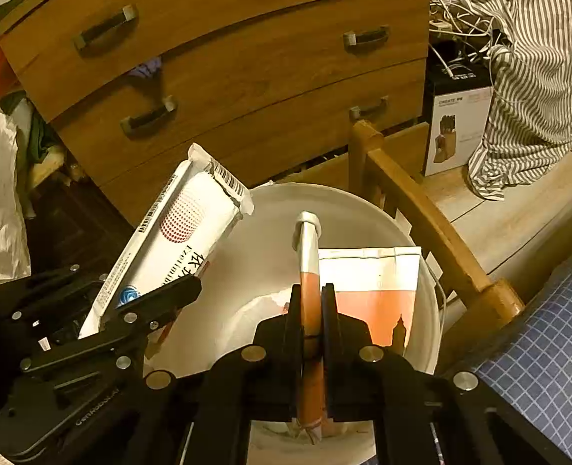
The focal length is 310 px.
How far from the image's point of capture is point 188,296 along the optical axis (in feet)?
0.496

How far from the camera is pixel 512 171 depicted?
0.789m

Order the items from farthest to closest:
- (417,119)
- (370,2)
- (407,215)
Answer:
(417,119)
(370,2)
(407,215)

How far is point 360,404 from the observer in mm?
65

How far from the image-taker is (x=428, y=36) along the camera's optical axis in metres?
0.517

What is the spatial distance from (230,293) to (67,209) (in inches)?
19.67

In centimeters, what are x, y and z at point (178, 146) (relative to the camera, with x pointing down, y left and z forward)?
(-15.6, 20.3, 53.5)

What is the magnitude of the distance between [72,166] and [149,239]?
53.2 cm

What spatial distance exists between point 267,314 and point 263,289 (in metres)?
0.037

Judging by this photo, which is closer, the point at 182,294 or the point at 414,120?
the point at 182,294

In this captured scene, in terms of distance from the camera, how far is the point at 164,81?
16.89 inches

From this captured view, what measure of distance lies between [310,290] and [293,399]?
0.050 meters

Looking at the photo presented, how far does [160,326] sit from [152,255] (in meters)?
0.039

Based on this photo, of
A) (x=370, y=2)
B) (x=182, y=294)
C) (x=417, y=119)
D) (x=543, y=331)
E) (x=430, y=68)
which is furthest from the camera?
(x=417, y=119)

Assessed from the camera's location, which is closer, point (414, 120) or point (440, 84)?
point (440, 84)

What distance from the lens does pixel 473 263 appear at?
0.211m

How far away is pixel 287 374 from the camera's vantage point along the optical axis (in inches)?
2.95

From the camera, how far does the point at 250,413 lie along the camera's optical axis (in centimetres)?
6.8

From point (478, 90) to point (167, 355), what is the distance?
87.9cm

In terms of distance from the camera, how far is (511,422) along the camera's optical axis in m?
0.046

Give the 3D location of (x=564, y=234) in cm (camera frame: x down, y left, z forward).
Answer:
(1.9, -86.1, 66.5)

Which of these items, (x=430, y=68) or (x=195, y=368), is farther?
(x=430, y=68)

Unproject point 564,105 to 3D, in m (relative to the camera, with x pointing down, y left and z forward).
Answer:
(-0.439, -0.977, 0.678)
